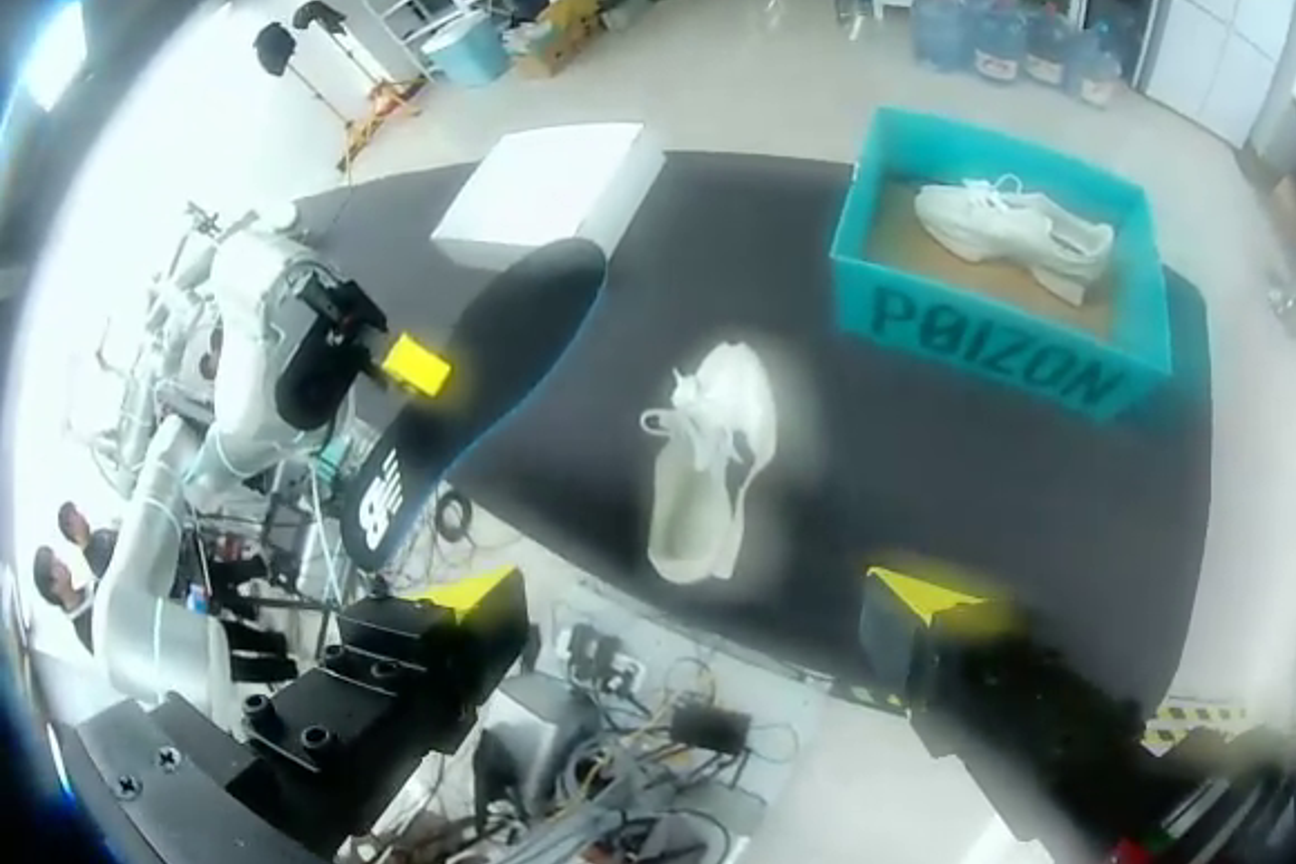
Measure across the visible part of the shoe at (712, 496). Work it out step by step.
Actual size ≈ 25.9 cm
Endpoints: (705, 359), (717, 577)
Size in the image = √((717 − 705)² + (577 − 359)²) = 218 px
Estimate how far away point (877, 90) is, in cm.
171.7
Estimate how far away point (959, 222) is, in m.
0.524
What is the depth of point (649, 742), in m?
1.019
